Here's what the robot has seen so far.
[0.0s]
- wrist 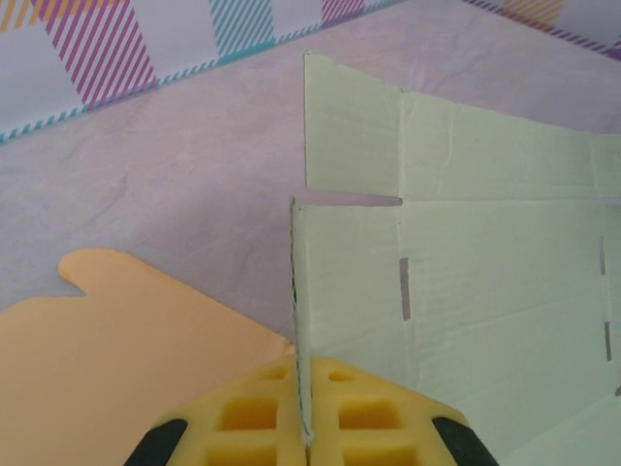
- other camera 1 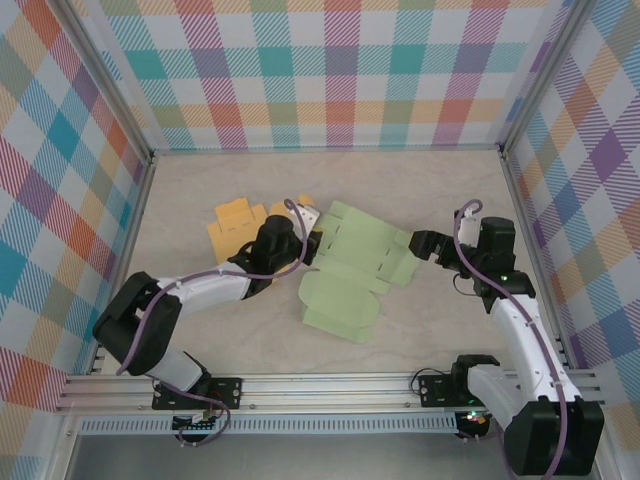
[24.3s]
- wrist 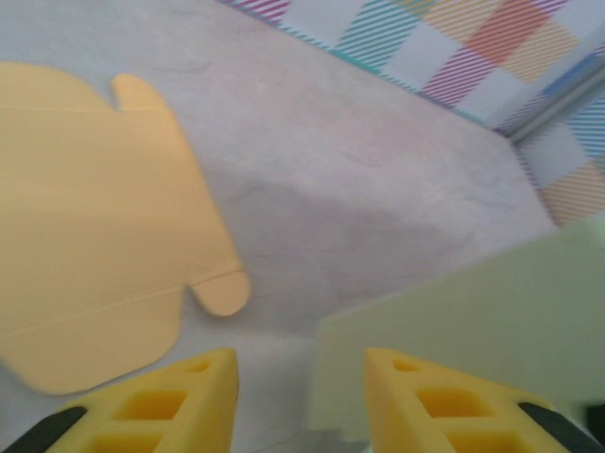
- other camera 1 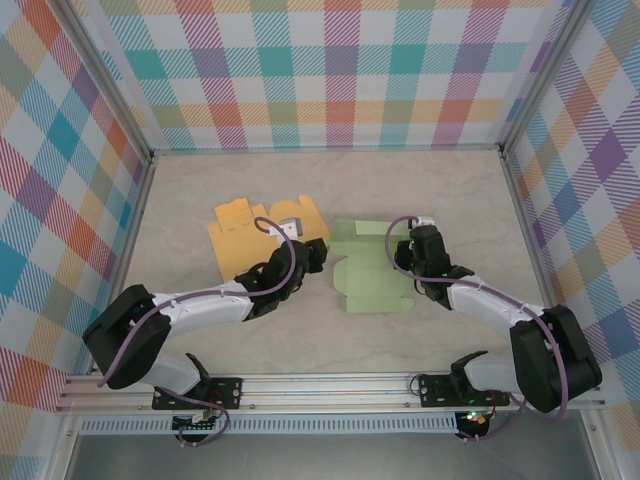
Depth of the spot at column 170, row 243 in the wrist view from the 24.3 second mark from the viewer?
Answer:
About 24.0 centimetres
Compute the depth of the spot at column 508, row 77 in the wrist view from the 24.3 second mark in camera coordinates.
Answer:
About 61.5 centimetres
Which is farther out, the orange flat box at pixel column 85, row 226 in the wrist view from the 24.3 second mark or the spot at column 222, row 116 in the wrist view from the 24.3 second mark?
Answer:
The spot at column 222, row 116 in the wrist view from the 24.3 second mark
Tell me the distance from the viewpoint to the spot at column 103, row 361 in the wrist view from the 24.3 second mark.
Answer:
About 18.8 centimetres
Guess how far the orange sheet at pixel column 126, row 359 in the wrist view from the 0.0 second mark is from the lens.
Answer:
About 23.5 centimetres
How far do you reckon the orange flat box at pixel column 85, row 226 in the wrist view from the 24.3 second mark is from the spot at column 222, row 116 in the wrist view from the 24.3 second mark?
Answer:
About 15.7 centimetres
